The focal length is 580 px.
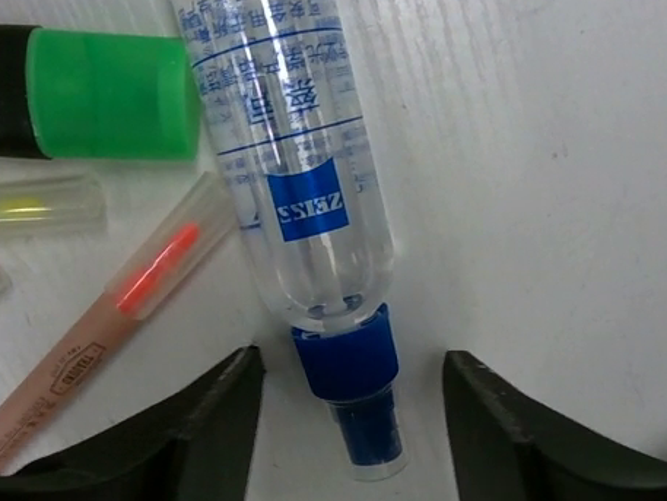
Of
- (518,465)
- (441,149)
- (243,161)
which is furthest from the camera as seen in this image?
(441,149)

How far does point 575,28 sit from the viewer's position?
0.457 feet

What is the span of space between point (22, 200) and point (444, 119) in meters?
0.10

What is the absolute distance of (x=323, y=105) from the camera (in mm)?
116

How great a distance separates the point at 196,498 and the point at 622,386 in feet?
0.42

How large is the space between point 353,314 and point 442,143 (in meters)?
0.05

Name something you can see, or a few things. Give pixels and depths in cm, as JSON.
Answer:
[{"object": "tube", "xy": [282, 121], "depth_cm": 11.4}, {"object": "green cap", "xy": [107, 92], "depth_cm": 12.3}]

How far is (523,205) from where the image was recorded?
0.15 meters

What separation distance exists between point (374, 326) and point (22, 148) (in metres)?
0.09

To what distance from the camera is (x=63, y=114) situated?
0.403 ft

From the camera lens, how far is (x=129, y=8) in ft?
0.43

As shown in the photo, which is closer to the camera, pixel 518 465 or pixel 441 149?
pixel 518 465

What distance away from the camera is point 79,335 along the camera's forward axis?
0.14 meters

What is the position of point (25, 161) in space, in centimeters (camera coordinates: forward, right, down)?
(13.7, -7.2, -2.1)

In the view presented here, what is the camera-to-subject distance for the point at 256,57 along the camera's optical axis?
112 mm

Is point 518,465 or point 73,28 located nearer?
point 518,465

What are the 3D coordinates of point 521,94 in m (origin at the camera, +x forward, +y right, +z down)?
(0.142, 0.046, -0.038)

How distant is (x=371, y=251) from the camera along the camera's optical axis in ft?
0.42
